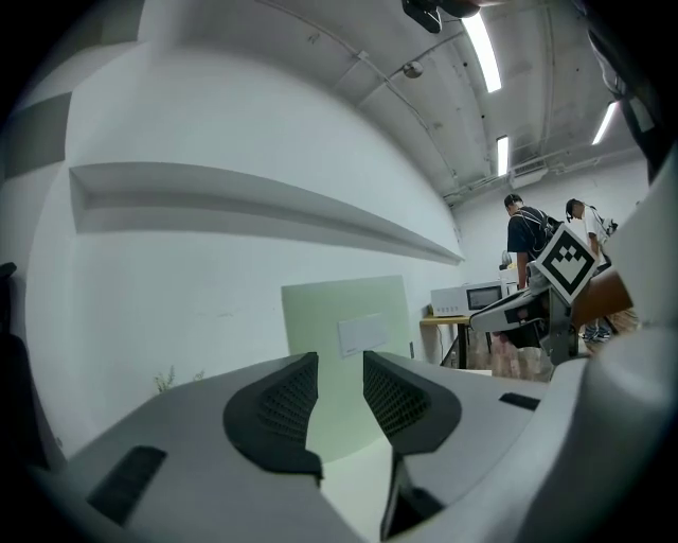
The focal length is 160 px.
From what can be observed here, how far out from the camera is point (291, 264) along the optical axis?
0.662 m

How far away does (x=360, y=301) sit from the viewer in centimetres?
26.2

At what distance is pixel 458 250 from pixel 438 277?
1693 mm

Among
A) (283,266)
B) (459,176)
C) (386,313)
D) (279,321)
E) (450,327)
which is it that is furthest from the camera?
(459,176)

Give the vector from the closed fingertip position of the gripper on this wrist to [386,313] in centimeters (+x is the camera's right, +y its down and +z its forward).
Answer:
(7.9, 2.3, 17.0)

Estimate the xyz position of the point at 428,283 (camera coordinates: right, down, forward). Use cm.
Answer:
(101.5, 13.6, 165.9)

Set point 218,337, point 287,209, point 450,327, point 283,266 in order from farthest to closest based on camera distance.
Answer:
1. point 450,327
2. point 287,209
3. point 283,266
4. point 218,337

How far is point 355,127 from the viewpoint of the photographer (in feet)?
3.568

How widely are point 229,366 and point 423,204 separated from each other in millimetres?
2253

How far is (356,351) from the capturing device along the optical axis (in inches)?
9.43

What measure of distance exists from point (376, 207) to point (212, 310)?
3.157 ft

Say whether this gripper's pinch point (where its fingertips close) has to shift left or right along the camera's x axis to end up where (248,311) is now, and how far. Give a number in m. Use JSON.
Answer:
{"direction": "left", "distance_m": 0.327}

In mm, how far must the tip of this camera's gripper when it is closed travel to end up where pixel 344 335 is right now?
137

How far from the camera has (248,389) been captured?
59 mm

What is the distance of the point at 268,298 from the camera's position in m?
0.569

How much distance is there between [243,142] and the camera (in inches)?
17.32

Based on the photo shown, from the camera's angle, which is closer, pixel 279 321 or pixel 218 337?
pixel 218 337

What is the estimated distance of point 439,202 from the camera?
2.756 m

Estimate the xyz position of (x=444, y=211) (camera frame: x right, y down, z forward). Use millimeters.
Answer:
(2244, -1280, 2903)

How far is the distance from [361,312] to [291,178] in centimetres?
56.5

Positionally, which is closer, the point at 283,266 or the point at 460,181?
the point at 283,266

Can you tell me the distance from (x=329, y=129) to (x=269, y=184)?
696 mm

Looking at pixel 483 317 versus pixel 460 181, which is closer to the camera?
pixel 483 317

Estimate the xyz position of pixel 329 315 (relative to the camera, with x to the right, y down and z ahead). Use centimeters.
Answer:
(-1.3, 6.7, 23.7)

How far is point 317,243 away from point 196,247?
51.1 centimetres

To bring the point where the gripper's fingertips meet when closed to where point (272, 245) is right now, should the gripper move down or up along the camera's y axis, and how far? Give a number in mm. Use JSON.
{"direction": "up", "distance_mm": 161}

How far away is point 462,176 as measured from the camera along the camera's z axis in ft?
9.398
